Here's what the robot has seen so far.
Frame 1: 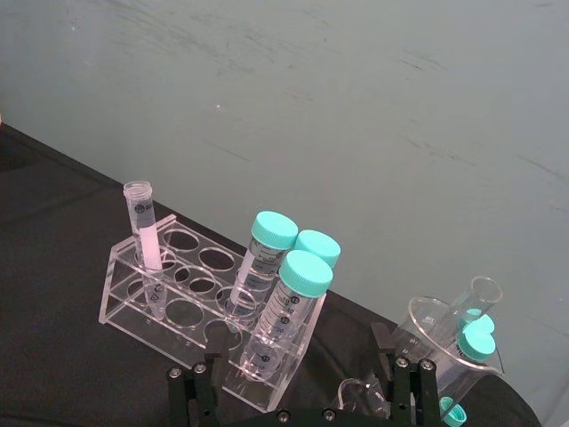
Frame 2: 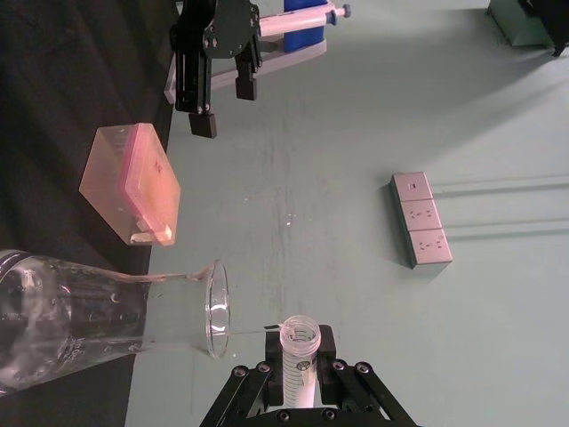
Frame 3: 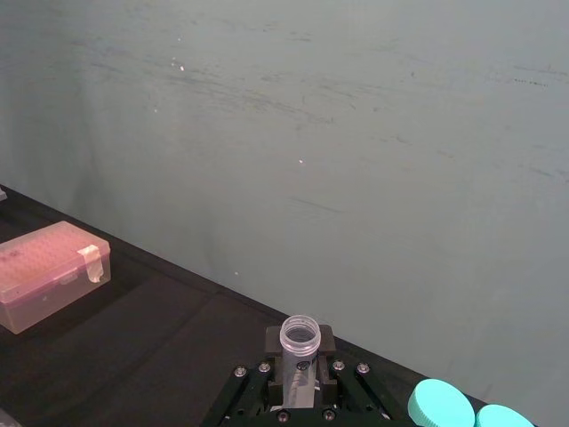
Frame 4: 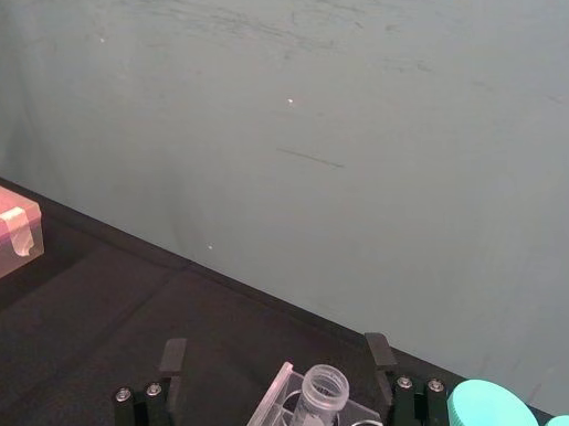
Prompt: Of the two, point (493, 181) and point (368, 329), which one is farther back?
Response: For point (493, 181) versus point (368, 329), the deeper object is point (368, 329).

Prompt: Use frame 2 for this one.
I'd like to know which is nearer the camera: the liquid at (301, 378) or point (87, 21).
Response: The liquid at (301, 378) and point (87, 21) differ in depth, and the closer of them is the liquid at (301, 378).

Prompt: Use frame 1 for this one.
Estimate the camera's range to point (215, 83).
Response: By my estimate, point (215, 83) is 0.746 metres from the camera.

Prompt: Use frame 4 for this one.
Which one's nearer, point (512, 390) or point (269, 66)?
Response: From the camera's viewpoint, the closer of point (512, 390) and point (269, 66) is point (269, 66).

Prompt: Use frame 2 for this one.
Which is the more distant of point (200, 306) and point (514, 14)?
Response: Between point (200, 306) and point (514, 14), the greater distance from the camera belongs to point (514, 14).

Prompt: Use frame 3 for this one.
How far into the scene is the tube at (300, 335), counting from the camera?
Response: From the lens, the tube at (300, 335) is about 0.151 metres away.

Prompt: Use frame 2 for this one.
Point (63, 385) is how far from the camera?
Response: Point (63, 385) appears at a camera distance of 0.297 metres.

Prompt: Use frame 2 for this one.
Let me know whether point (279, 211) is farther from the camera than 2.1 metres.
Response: no

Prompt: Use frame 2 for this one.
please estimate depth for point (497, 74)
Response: The estimated depth of point (497, 74) from the camera is 1.146 metres.

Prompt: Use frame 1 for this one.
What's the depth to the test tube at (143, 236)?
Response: The distance between the camera and the test tube at (143, 236) comes out to 0.246 metres.

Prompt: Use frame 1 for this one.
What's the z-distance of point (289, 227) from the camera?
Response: From the lens, point (289, 227) is about 0.264 metres away.

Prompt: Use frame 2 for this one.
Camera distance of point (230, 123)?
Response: The depth of point (230, 123) is 1.043 metres.

